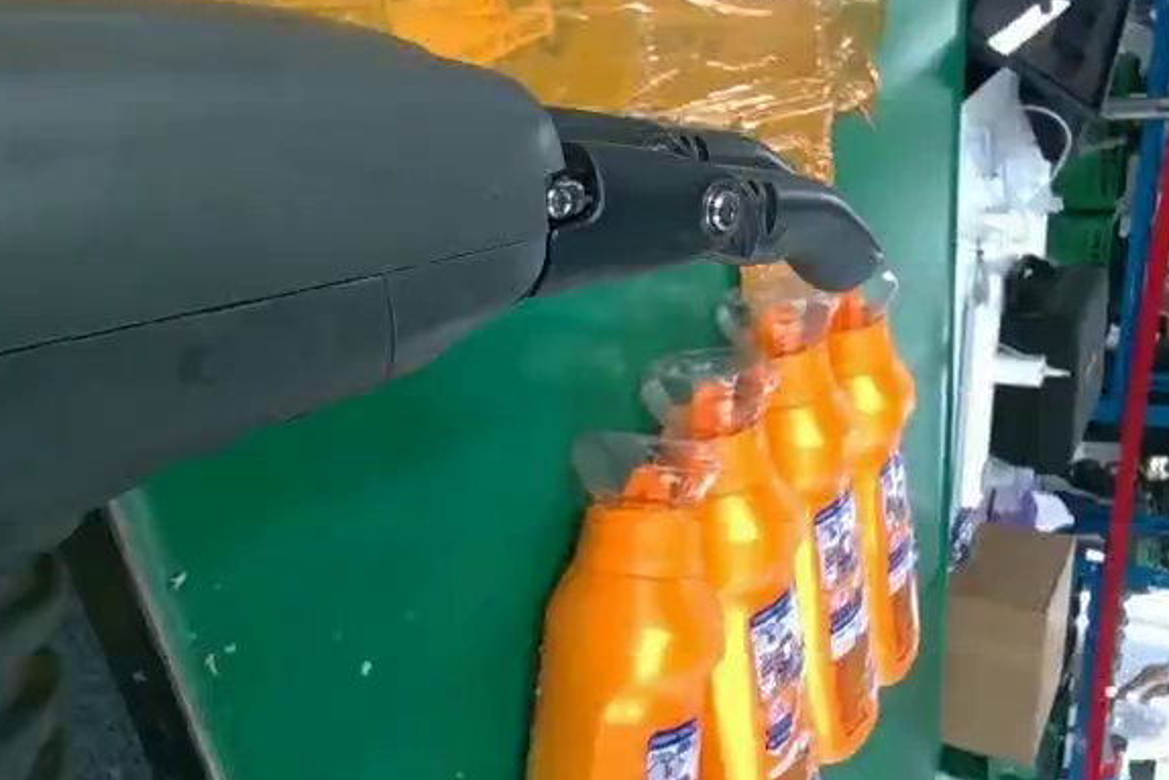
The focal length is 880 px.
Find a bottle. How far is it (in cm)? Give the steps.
Location: (632, 614)
Opposite edges: (537, 687), (703, 704)
Size in pixels = sqrt((703 - 537)^2 + (704 - 687)^2) = 167 px
Actual size ≈ 7.1 cm
Depth = focal length * actual size / size in pixels = 880 * 7.1 / 167 = 37.4 cm
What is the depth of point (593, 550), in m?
0.37
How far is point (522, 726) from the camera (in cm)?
38.8
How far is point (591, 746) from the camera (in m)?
0.35
